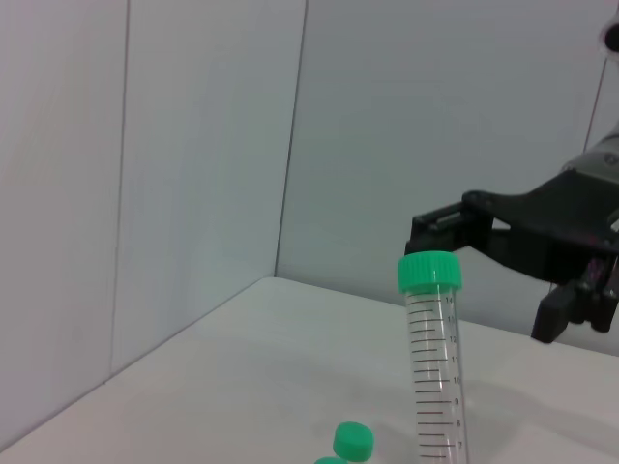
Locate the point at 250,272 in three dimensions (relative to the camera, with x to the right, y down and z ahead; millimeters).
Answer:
(-72, 52, 816)

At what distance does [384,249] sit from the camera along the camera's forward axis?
835 mm

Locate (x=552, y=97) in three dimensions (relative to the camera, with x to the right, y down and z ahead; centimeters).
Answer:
(30.4, -16.8, 72.5)

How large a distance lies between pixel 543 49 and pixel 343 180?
0.971 feet

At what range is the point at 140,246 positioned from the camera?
54.7 centimetres

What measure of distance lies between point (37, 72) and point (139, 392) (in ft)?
0.950

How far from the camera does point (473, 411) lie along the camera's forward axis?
0.582 m

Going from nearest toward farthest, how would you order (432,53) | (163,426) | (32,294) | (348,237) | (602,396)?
(32,294)
(163,426)
(602,396)
(432,53)
(348,237)

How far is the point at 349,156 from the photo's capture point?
81.9 centimetres

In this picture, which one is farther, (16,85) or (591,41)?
(591,41)

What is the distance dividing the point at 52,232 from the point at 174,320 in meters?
0.230

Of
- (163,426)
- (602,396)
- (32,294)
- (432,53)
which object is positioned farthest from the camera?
(432,53)

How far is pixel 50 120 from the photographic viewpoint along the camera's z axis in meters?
0.409

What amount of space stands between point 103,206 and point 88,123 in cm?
7.2

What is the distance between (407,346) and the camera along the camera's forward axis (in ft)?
2.325

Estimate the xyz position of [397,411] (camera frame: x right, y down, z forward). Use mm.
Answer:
(90, 168, 563)

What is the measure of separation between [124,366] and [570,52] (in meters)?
0.614

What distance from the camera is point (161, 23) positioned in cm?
49.8

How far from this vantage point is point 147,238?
55.5 cm

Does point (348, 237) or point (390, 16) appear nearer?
point (390, 16)

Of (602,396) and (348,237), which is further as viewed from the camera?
(348,237)

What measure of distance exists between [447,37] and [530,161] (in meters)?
0.189

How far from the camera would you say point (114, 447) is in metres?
0.456
